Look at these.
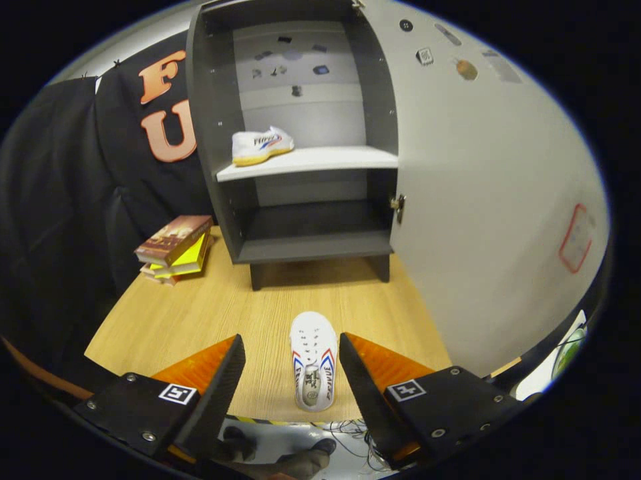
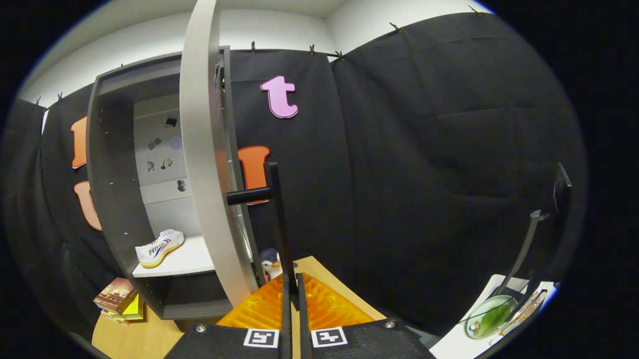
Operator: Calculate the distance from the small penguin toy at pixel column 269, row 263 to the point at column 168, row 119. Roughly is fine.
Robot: 71 centimetres.
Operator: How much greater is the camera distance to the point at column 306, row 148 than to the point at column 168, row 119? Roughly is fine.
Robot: 40 centimetres.
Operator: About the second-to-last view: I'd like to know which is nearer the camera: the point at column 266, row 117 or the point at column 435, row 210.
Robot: The point at column 435, row 210.
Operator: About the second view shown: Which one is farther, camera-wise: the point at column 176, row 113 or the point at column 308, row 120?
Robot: The point at column 308, row 120.
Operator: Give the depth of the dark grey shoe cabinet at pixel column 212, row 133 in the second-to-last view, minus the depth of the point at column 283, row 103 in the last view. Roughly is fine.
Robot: -57 centimetres.
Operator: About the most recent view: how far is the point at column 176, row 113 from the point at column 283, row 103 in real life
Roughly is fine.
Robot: 48 centimetres.
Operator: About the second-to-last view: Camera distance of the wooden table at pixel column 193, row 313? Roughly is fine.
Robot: 42 centimetres.
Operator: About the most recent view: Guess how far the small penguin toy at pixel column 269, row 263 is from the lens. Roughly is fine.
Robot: 67 centimetres.
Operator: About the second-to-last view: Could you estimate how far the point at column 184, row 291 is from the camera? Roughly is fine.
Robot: 48 centimetres.
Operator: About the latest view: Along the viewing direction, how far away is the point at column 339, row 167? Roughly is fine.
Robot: 104 centimetres.
